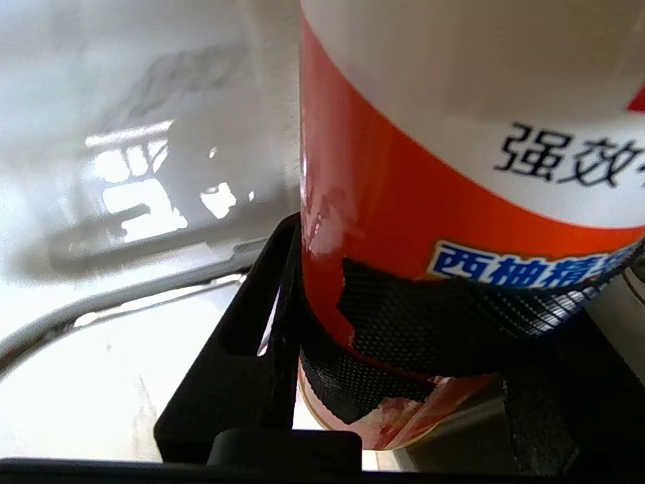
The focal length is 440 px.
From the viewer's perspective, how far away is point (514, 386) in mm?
92

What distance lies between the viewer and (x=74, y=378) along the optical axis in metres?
0.487

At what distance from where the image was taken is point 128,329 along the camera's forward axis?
48.1 cm

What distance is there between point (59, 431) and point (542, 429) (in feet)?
1.864

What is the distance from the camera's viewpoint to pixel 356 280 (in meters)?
0.077

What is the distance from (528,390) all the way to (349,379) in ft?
0.126

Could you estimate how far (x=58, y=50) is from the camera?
371 mm

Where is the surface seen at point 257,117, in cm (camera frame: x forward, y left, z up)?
(42.6, 6.1, 11.9)

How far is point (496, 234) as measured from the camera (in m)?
0.059

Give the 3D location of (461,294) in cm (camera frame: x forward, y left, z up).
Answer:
(6.8, -2.2, -0.8)

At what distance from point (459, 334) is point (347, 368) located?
30 millimetres

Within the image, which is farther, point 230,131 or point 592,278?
point 230,131

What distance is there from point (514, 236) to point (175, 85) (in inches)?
15.72

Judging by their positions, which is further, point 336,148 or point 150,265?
point 150,265

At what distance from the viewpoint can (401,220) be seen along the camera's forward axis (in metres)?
0.063

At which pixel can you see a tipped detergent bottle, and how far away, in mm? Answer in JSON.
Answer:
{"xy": [461, 135], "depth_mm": 51}

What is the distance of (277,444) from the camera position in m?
0.066
